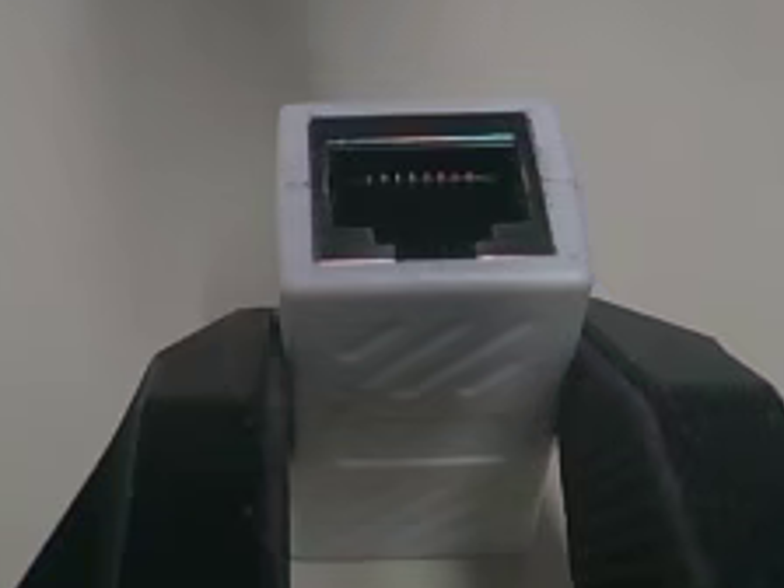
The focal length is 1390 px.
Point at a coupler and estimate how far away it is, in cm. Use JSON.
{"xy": [432, 264], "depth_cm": 8.8}
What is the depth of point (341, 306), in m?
0.088
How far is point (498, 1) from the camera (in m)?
0.153
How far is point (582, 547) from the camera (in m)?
0.090
